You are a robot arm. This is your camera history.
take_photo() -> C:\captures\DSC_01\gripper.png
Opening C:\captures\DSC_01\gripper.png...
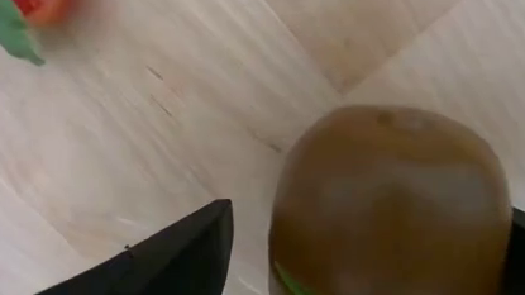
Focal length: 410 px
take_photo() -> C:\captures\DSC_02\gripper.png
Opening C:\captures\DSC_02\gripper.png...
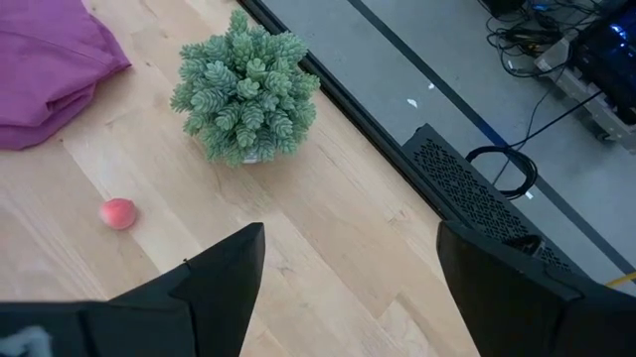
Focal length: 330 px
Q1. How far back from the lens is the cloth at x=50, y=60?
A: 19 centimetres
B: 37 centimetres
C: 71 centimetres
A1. B

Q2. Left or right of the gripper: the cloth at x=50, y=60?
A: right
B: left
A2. B

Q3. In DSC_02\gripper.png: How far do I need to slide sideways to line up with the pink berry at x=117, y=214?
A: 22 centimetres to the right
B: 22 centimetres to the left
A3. B

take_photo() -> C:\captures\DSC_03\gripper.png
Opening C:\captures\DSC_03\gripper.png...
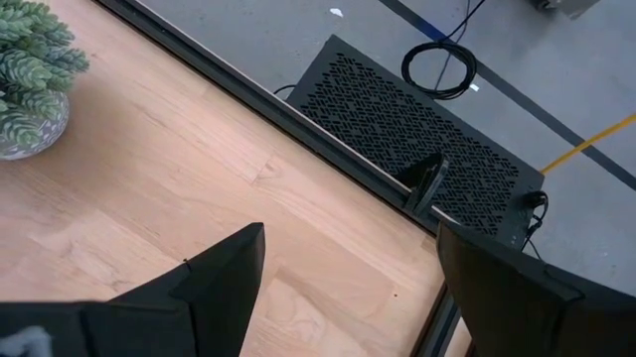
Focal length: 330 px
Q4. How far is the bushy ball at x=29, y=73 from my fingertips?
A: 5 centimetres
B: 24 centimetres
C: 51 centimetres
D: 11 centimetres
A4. B

